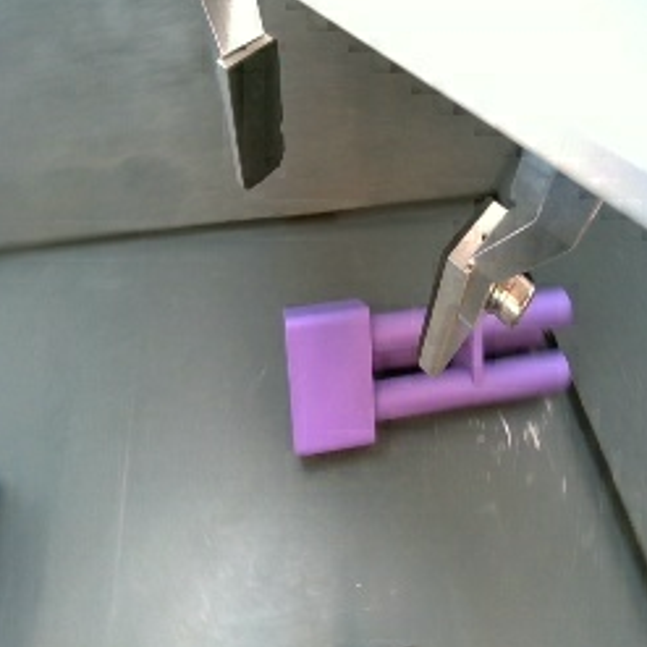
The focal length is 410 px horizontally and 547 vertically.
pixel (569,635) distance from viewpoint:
0.185 meters
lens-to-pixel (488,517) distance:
0.207 meters
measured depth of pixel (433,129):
0.283 meters
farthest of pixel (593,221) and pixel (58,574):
pixel (593,221)
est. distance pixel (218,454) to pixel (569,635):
0.181 meters
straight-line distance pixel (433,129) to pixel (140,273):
0.214 meters
